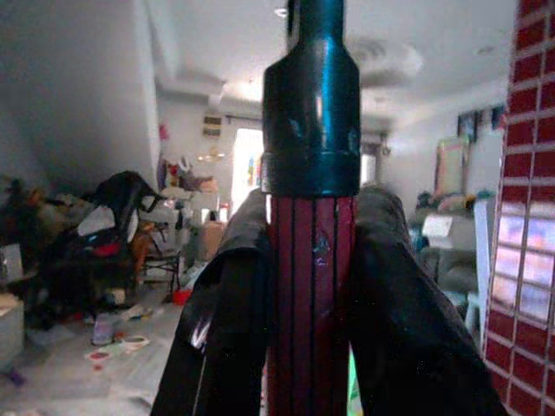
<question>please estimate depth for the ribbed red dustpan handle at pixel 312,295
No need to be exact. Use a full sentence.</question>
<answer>The ribbed red dustpan handle at pixel 312,295 is at a depth of 7 cm.</answer>
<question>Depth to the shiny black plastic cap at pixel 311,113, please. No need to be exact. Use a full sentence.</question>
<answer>From the viewpoint of this photo, the shiny black plastic cap at pixel 311,113 is 7 cm away.</answer>
